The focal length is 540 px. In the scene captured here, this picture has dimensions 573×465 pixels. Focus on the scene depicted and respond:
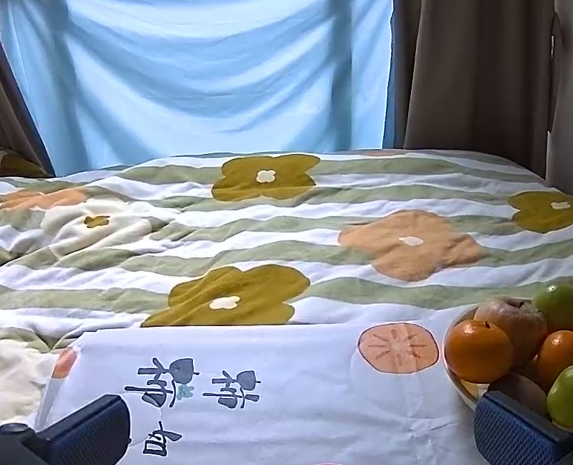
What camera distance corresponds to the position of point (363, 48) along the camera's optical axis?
1.697 m

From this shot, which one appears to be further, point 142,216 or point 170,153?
point 170,153

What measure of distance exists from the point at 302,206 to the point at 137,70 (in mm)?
828

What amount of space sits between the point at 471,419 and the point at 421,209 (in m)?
0.821

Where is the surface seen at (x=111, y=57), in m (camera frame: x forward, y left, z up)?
(1.647, 0.575, 0.583)

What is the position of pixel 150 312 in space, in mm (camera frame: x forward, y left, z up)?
(927, 243, -139)

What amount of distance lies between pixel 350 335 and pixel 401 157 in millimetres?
983

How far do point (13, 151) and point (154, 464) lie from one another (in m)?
1.590

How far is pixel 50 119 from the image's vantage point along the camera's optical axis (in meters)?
1.716

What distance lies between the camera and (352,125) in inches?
71.26

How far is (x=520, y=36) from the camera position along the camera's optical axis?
149.0cm

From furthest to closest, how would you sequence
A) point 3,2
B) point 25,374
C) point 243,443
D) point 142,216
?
1. point 3,2
2. point 142,216
3. point 25,374
4. point 243,443

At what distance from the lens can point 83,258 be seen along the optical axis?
1095 millimetres

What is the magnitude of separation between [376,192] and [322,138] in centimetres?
58.3

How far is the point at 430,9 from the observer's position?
4.776 ft

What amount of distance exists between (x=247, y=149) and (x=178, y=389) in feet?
4.540

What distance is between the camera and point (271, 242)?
110.6cm

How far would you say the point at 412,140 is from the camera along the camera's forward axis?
5.510 feet

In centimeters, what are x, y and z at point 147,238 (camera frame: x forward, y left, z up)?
(116.7, 30.8, -1.1)

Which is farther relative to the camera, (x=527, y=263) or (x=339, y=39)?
(x=339, y=39)

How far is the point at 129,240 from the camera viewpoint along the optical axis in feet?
3.796

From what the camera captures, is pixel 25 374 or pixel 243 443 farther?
pixel 25 374

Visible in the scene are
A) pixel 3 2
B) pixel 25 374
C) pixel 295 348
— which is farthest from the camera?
pixel 3 2
